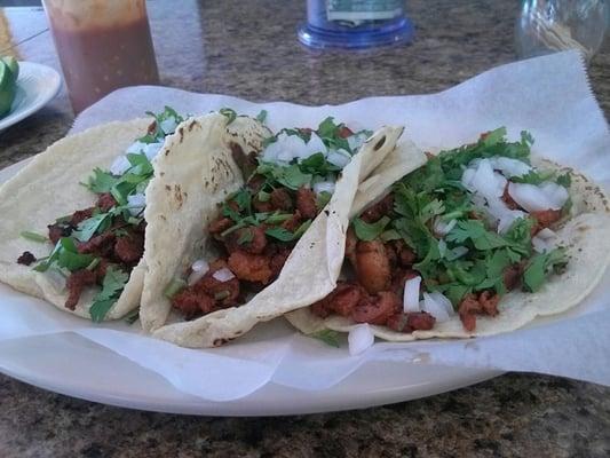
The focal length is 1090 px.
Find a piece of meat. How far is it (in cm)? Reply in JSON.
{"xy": [373, 266], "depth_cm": 41.6}
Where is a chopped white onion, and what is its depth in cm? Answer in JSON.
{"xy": [538, 196], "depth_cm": 46.0}
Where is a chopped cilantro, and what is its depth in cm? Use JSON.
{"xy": [108, 293], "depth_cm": 42.4}
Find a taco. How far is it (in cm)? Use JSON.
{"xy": [250, 224], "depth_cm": 43.7}
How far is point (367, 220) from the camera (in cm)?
43.7
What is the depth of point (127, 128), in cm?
56.1
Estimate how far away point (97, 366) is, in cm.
37.8
